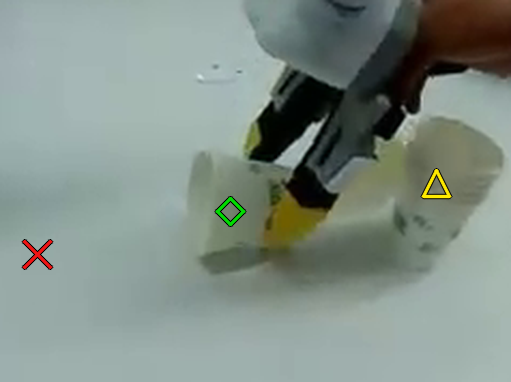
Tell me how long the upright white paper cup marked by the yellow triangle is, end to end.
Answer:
10.2cm.
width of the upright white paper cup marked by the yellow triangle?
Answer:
6.7cm.
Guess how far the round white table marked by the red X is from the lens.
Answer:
30.9cm.
